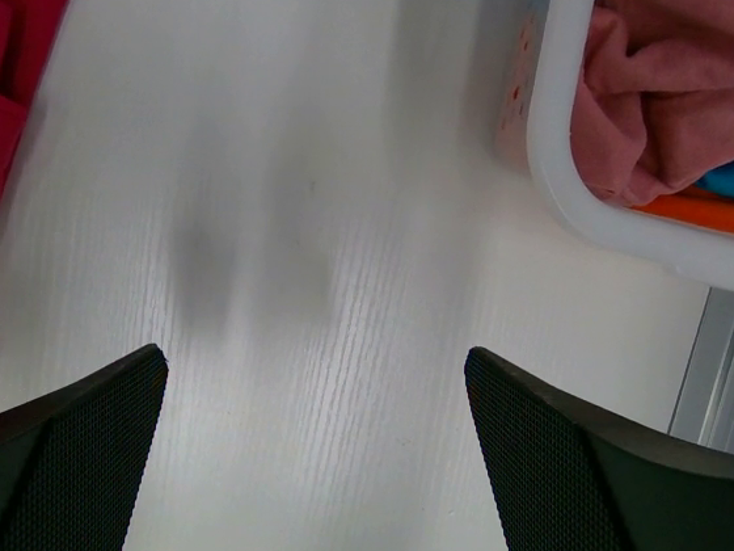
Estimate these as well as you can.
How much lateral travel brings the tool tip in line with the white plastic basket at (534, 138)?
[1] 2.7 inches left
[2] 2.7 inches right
2
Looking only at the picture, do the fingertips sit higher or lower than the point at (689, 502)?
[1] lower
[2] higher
2
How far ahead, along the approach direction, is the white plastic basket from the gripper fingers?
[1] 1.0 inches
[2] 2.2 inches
2
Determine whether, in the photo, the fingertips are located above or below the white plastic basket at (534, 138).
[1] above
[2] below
2
